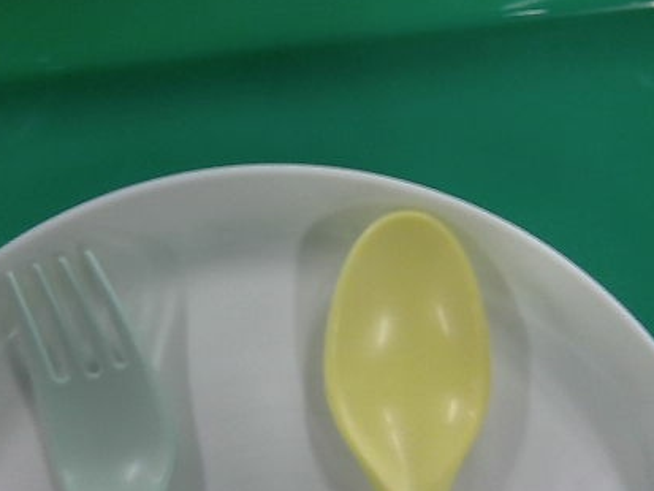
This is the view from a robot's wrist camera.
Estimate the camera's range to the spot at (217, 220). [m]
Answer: 0.152 m.
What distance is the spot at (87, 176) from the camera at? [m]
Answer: Approximately 0.165 m.
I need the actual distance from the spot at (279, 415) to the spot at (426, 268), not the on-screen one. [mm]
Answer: Straight line: 44 mm.
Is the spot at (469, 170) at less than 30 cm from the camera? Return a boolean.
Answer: true
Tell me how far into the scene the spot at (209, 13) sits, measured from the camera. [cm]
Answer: Depth: 15.5 cm.
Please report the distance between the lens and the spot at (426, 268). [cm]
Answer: It's roughly 14.8 cm from the lens.
